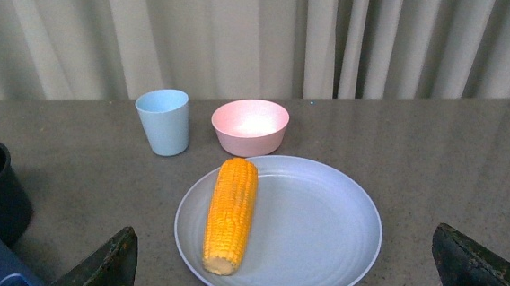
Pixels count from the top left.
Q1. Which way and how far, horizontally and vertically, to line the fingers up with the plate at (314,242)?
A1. 5.8 centimeters right, then 21.3 centimeters down

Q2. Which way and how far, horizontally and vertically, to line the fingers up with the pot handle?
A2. 19.0 centimeters left, then 14.3 centimeters down

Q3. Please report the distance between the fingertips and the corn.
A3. 28.4 centimeters

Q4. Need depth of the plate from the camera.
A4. 39.6 centimeters

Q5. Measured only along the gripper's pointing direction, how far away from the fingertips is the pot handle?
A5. 10.2 centimeters

